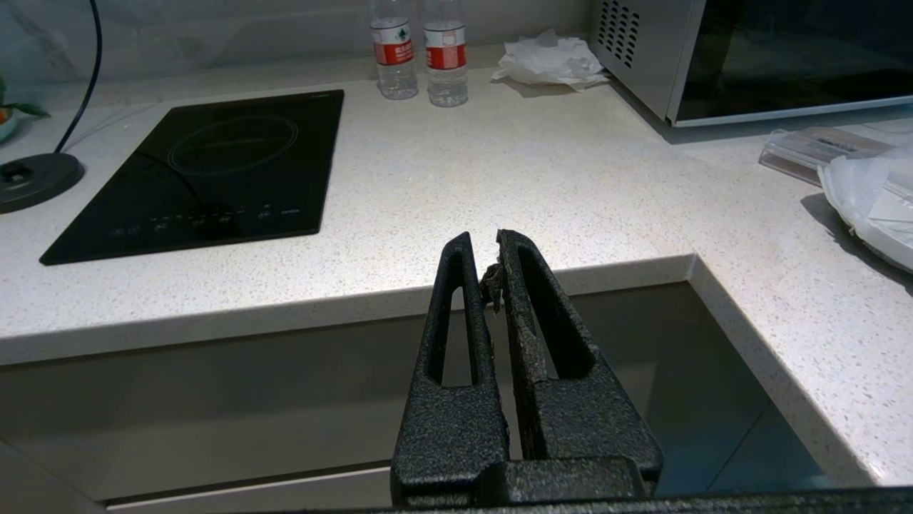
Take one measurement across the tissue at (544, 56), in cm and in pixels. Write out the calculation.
Actual size ≈ 17.1 cm
Edges: (505, 51), (601, 65)
Size in pixels = √((601 - 505)² + (65 - 51)²) = 97 px
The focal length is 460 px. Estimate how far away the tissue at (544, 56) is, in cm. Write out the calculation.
Distance = focal length · actual size / size in pixels = 460 · 17.1 / 97 = 81.1 cm
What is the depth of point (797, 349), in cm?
37.3
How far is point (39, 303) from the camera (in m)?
0.456
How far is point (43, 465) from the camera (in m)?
0.570
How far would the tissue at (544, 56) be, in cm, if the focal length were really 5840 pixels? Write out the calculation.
Distance = focal length · actual size / size in pixels = 5840 · 17.1 / 97 = 1029.5 cm
